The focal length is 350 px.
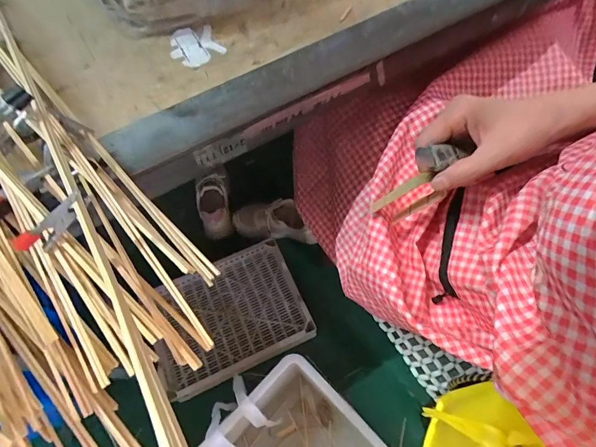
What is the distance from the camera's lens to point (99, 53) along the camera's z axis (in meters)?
0.359

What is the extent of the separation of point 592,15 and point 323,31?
48.1 centimetres

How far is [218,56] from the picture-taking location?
35.6 cm

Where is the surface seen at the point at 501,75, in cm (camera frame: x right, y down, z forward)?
(26.6, -19.4, 45.8)

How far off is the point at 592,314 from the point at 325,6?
38.2cm

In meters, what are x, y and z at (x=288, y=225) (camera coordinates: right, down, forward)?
(-0.024, 0.005, 0.886)

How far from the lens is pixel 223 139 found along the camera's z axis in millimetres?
311

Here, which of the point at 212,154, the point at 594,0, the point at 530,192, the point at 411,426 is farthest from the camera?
the point at 411,426

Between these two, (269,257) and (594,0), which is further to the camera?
(269,257)

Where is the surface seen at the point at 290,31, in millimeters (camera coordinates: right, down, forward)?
(-8, -205, 372)

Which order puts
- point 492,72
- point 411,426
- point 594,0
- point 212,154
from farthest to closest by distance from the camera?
point 411,426
point 594,0
point 492,72
point 212,154

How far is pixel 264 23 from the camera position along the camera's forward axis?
379 millimetres

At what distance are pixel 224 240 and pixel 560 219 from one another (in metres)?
0.845

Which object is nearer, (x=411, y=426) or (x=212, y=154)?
(x=212, y=154)

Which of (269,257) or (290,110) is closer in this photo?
(290,110)

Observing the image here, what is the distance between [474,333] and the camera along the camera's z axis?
0.341 meters

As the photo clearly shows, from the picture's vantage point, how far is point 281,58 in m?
0.352

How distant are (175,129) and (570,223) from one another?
295 millimetres

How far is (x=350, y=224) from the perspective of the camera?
1.477ft

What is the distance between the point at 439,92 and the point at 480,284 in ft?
0.816

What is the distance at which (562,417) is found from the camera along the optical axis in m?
0.188

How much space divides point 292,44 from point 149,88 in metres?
0.150

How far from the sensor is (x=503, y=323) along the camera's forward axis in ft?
0.760
